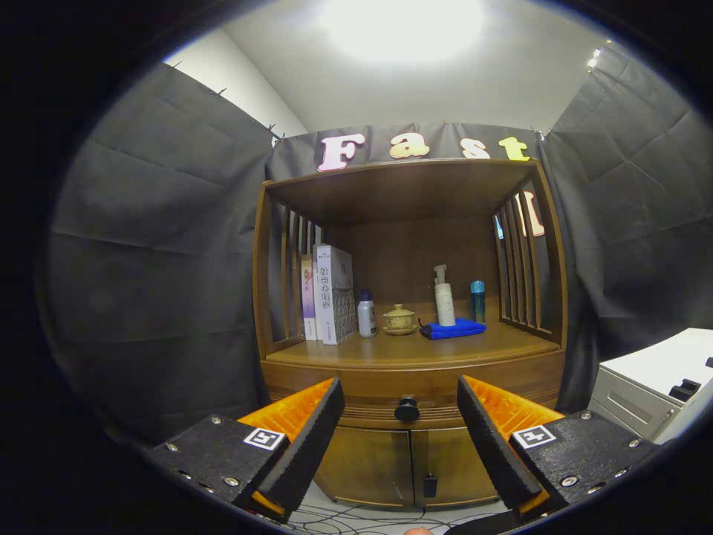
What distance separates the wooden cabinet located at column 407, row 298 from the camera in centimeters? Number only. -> 69.8
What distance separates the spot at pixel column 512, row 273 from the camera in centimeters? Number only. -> 52.1
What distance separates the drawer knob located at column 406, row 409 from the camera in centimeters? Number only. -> 28.7
